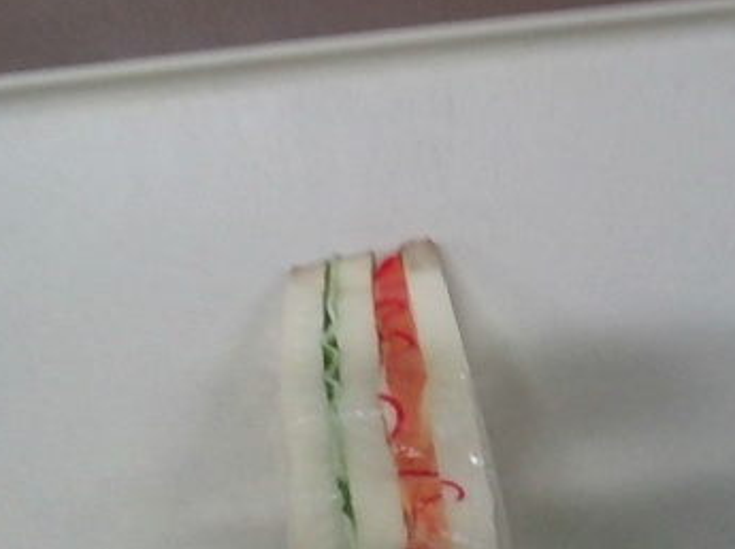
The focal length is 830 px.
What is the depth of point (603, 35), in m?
0.261
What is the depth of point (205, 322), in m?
0.260
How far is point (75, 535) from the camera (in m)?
0.262
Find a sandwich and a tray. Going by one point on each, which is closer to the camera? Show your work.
Sandwich: pixel (397, 518), depth ≈ 20.1 cm
Tray: pixel (24, 271), depth ≈ 25.4 cm
Depths: 20.1 < 25.4
Closer to the camera: sandwich
